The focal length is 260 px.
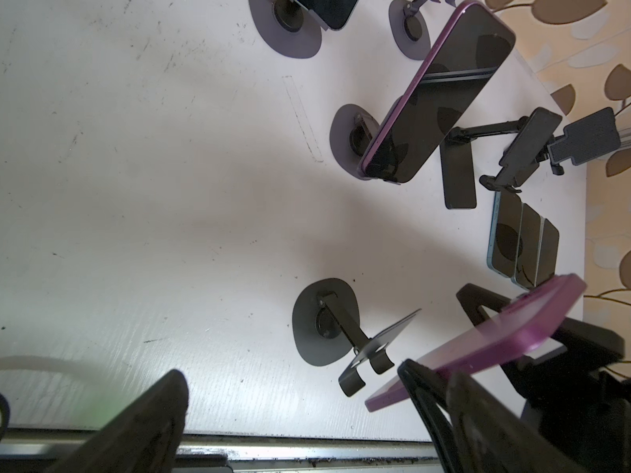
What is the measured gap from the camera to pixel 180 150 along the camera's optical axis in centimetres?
22.6

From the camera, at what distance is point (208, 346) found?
0.225 m

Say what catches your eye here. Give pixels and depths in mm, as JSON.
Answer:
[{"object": "phone stand", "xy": [326, 324], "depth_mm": 273}]

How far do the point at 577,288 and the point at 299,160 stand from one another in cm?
23.2

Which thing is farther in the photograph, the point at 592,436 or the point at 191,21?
the point at 191,21

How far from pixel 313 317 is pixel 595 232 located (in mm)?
876

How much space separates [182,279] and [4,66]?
0.570 ft

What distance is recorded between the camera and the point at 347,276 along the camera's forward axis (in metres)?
0.299

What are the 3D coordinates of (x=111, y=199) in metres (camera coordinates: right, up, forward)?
(-0.153, 0.026, 0.200)

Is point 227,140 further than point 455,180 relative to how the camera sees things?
No

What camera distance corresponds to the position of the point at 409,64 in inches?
14.92

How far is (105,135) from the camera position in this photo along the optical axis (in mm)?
201

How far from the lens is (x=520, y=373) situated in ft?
0.573

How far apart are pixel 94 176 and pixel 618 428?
0.332 meters

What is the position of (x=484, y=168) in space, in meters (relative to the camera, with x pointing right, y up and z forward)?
(0.295, 0.111, 0.456)

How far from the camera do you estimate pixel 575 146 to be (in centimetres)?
44.5

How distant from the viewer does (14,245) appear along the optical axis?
6.84 inches

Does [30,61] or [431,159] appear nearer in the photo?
[30,61]
